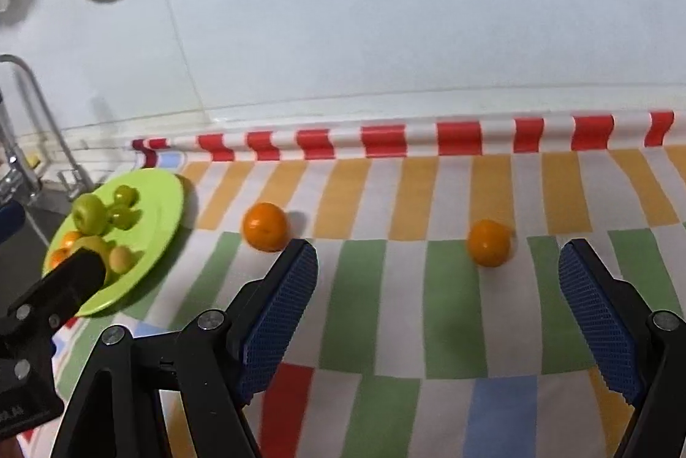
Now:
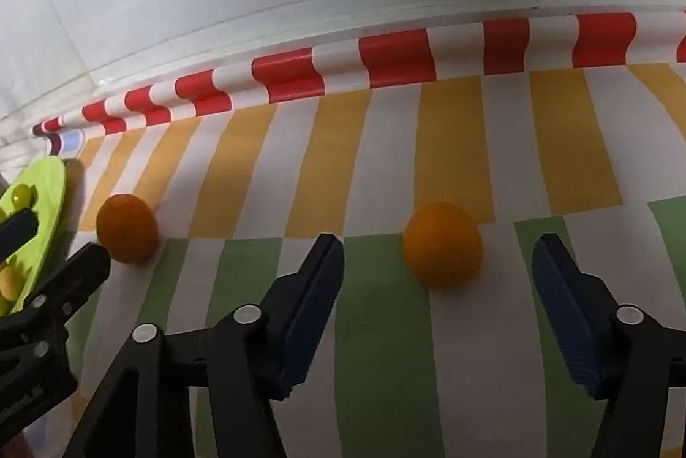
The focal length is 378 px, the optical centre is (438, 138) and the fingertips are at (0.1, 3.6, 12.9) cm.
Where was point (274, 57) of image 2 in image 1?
[378, 128]
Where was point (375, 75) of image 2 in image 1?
[442, 148]
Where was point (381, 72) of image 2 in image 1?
[446, 146]
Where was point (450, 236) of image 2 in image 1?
[495, 239]
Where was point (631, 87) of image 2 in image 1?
[607, 163]
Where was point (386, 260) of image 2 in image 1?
[454, 254]
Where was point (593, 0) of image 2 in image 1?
[588, 106]
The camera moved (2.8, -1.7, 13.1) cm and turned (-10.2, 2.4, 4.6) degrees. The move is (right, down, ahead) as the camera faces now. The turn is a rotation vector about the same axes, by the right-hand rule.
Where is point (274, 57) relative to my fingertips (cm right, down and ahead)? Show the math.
In image 1: (378, 128)
Lens distortion: too large to triangulate
Depth: about 22.4 cm
Right of the camera: about -10.5 cm
Down from the camera: about -5.2 cm
From the fingertips = (right, down, depth) - fingertips = (-10.5, -5.2, 22.4) - (0.1, 3.6, 12.9) = (-10.6, -8.8, 9.5) cm
Would closing now pinch that exact spot? no
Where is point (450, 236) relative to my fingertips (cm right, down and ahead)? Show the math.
In image 1: (495, 239)
Lens distortion: small
Without the rotation = (495, 239) rotated by (10.2, -2.4, -4.6) degrees = (482, 165)
Parallax in y = 165 - 236 = -71 px
Pixels from centre = 165 - 138 = 27 px
Depth = (focal length * move down - pixels from centre * move ahead) / parallax = (378 * (-1.7) - 27 * 13.1) / (-71) = (-642.6 - 353.7) / (-71) = -996.3 / (-71) = 14.0 cm
Right of the camera = (x - centre x) * depth / focal length = (450 - 438) * 14.0 / 378 = 0.4 cm
Down from the camera = (y - centre y) * depth / focal length = (236 - 138) * 14.0 / 378 = 3.6 cm
From the fingertips = (right, down, depth) - fingertips = (0.4, 3.6, 14.0) - (0.1, 3.6, 12.9) = (0.3, 0.0, 1.1) cm
Would closing now pinch that exact spot? maybe
